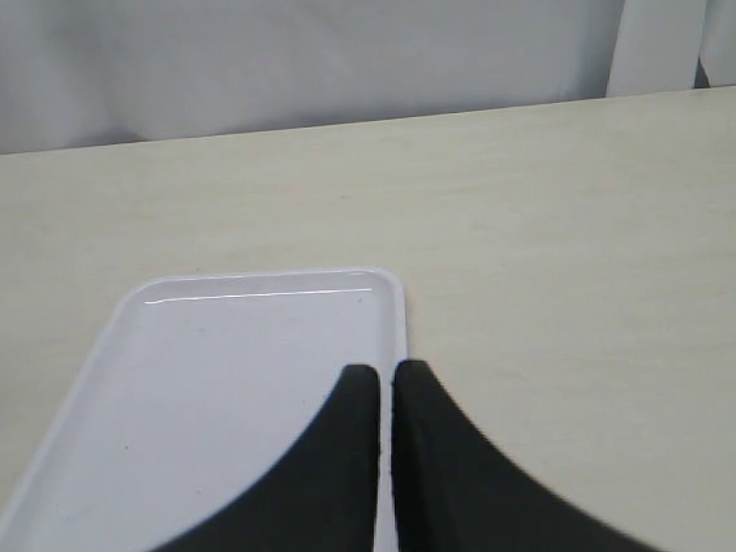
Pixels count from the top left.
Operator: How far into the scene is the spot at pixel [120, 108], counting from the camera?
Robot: 683 mm.
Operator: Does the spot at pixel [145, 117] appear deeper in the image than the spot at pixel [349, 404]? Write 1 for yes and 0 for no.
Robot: 1
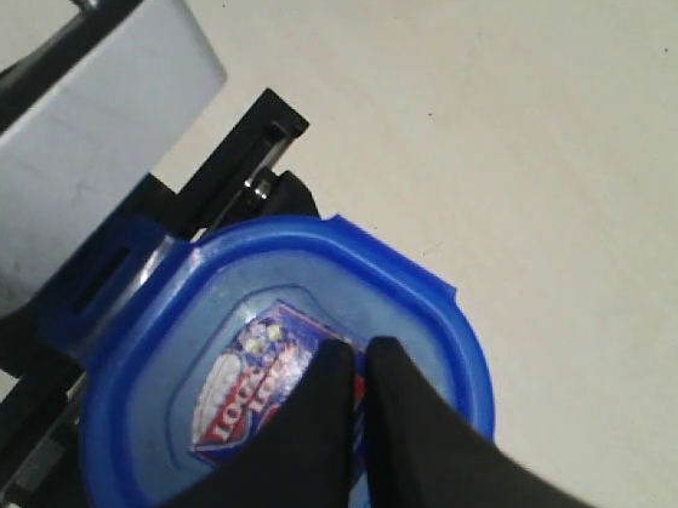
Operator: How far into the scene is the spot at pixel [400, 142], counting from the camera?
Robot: 331 mm.
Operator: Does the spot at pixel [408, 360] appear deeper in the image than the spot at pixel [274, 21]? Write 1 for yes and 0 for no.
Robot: 0
